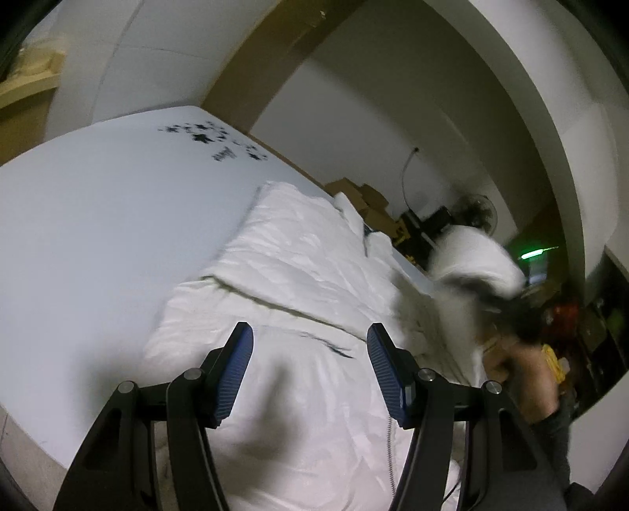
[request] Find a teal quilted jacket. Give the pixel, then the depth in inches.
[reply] There isn't a teal quilted jacket in this view.
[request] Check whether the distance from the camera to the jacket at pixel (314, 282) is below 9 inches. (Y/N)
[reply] N.
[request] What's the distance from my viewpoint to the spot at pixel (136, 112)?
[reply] 15.6 inches.
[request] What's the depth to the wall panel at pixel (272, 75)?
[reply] 43.5 inches.
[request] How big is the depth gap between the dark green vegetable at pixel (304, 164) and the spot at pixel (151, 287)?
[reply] The camera can't see the dark green vegetable from here.
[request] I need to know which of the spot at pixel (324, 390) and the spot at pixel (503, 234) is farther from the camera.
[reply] The spot at pixel (503, 234).
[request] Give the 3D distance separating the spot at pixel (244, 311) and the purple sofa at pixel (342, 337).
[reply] There isn't a purple sofa in this view.
